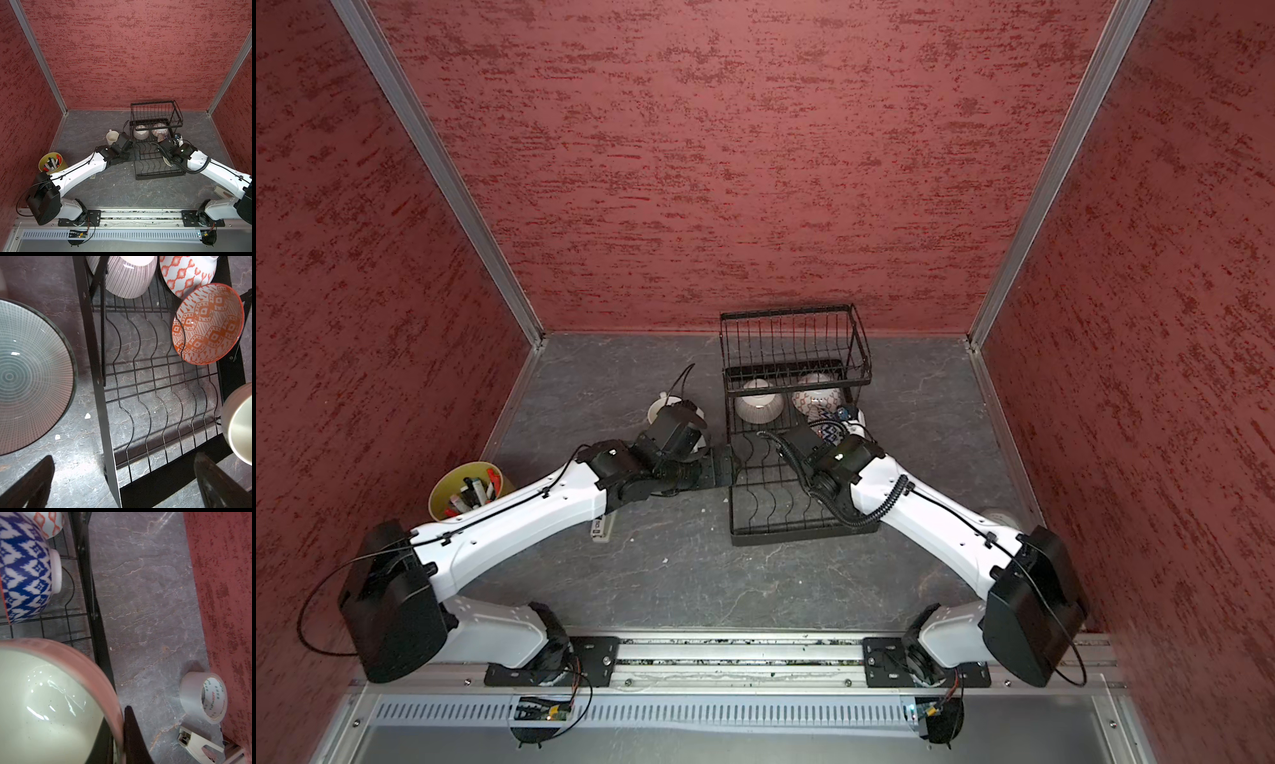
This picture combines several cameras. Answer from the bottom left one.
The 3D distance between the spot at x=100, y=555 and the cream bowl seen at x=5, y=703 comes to 271 millimetres.
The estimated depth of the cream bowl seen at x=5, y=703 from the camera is 99 millimetres.
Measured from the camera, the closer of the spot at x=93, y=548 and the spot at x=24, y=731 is the spot at x=24, y=731.
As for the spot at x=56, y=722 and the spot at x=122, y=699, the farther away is the spot at x=122, y=699.
